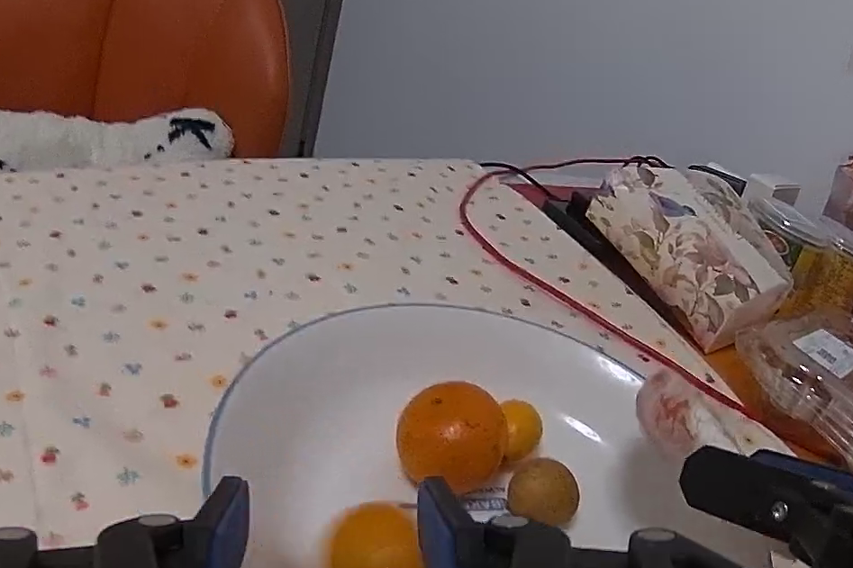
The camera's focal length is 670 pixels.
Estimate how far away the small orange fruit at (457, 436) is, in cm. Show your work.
Physical size: about 4.0 cm
Opposite edges: (397, 421), (504, 448)
Size in the image = sqrt((504 - 397)^2 + (448 - 421)^2) = 110 px
Distance from the camera = focal length * physical size / size in the image = 670 * 4.0 / 110 = 24.4 cm
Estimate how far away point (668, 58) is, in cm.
85.8
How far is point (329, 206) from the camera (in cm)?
45.6
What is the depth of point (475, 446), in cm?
23.2
